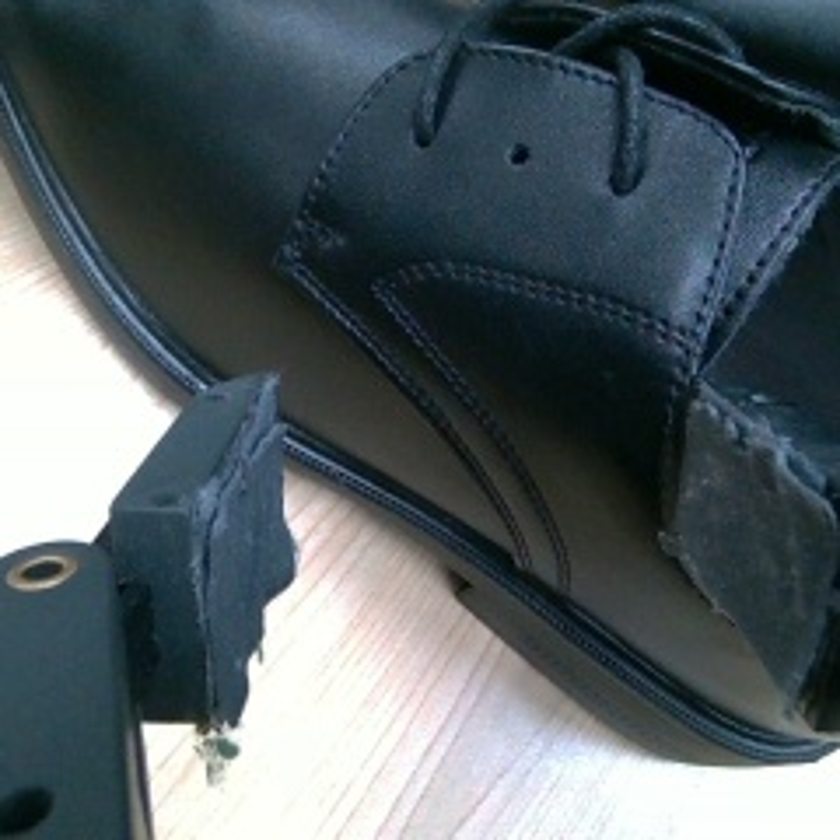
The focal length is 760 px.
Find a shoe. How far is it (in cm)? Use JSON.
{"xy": [491, 215], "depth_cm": 12.3}
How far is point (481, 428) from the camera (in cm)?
13.3
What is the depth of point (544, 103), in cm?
11.9
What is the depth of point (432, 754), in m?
0.17
